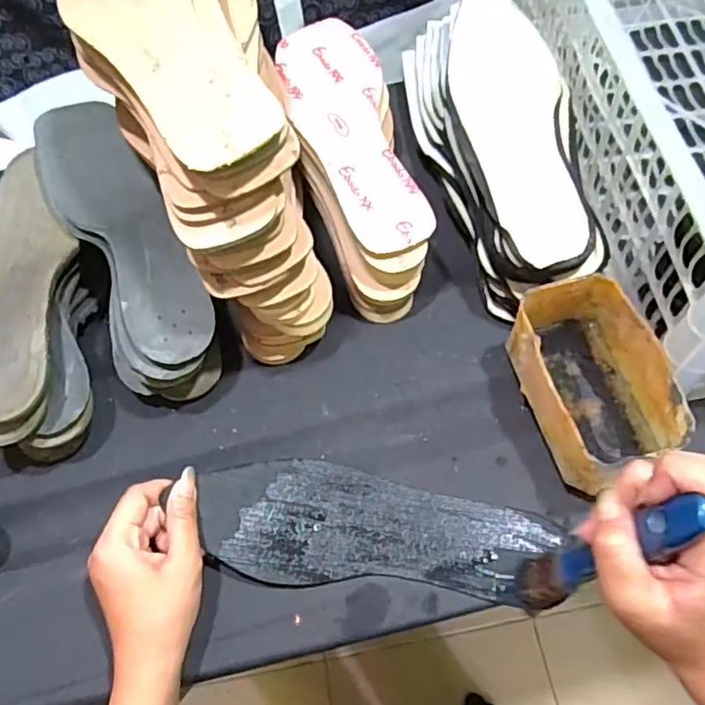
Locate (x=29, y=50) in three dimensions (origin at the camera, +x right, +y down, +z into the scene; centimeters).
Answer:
(-33.9, -31.8, 64.6)

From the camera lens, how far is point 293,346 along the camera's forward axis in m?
0.45

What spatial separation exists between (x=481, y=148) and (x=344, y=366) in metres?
0.19

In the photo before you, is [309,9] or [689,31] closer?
[689,31]

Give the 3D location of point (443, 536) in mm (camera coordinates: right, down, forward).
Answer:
(58, 118, 393)

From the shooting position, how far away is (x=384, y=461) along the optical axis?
0.42 m

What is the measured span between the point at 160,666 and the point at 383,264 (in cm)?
28.2

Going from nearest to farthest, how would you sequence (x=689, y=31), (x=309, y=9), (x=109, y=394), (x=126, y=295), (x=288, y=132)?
(x=288, y=132) < (x=126, y=295) < (x=109, y=394) < (x=689, y=31) < (x=309, y=9)

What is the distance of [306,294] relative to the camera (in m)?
0.42

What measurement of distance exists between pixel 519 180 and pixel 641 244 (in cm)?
9.6

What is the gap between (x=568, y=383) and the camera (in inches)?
16.99

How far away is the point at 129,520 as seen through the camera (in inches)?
14.26

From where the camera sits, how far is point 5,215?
0.48 metres

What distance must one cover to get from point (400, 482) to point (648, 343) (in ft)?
0.60

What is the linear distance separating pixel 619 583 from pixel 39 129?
49.9 centimetres

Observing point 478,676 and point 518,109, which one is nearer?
point 518,109

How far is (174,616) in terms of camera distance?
0.35 metres

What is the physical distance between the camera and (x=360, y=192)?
1.472ft

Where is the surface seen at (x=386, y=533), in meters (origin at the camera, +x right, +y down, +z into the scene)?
(0.022, 0.118, 0.399)

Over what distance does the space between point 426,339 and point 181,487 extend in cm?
20.6

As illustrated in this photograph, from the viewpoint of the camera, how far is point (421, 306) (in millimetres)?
479

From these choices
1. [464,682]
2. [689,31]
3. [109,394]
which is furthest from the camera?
[464,682]
